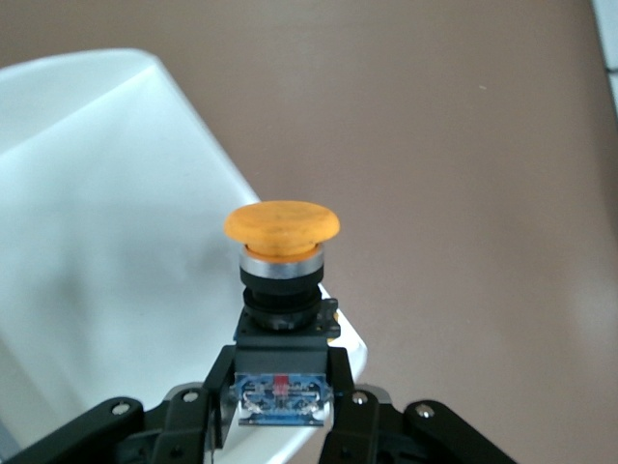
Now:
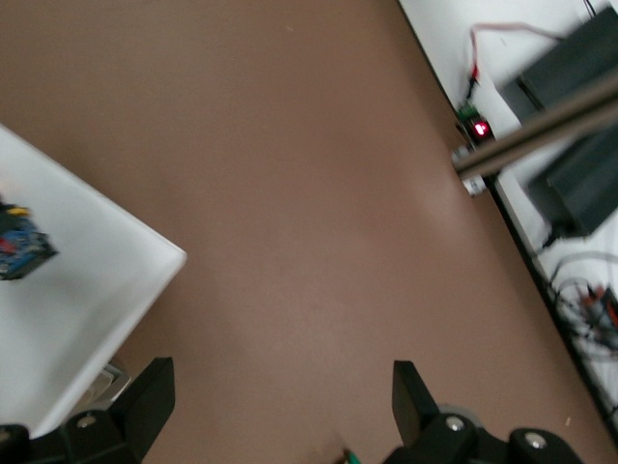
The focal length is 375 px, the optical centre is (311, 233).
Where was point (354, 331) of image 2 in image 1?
hidden
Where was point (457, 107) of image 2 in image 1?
out of view
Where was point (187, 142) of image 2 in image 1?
[344, 177]
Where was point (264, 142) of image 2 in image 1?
[421, 197]
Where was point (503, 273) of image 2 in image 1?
out of view
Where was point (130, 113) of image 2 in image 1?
[296, 132]
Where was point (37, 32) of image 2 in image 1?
[233, 32]
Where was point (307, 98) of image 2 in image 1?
[480, 161]
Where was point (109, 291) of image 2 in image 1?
hidden
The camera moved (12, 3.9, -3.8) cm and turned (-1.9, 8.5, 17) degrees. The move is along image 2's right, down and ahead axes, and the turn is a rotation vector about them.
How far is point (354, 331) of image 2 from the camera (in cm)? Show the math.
In image 1: hidden, so can't triangulate
Estimated depth ≈ 54.3 cm
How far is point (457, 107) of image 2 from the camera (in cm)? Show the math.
In image 1: out of view, so can't triangulate
Estimated depth ≈ 61.4 cm
